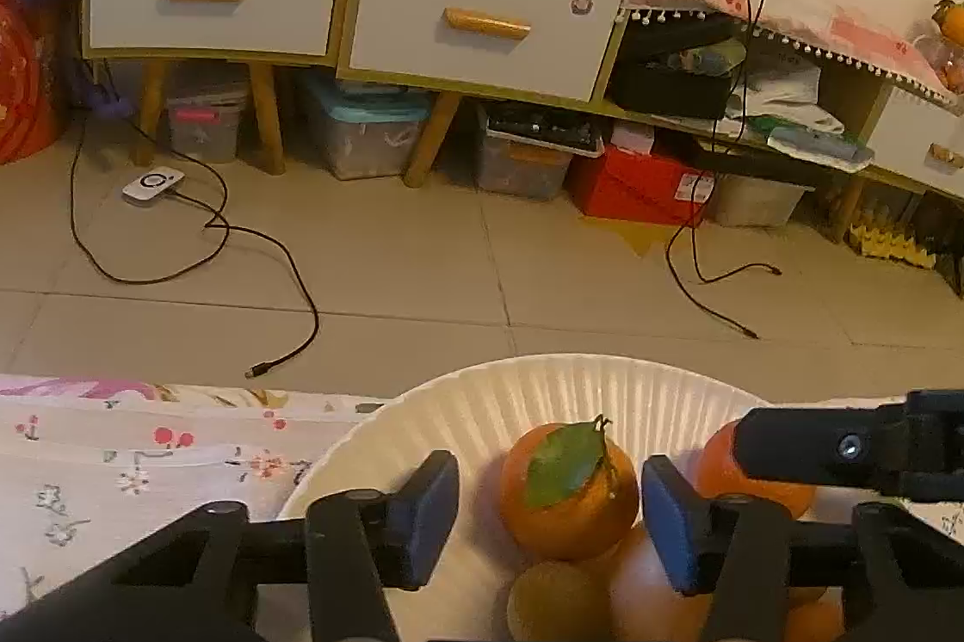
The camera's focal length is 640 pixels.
Would lifting the white ribbed plate located at (662, 410) straight up in the picture leave it on the left side of the image?
1. no
2. yes
1. no
To move the white ribbed plate located at (662, 410) toward the frame edge it is already nearest, should the wrist yaw left or right?
1. right
2. left
2. left
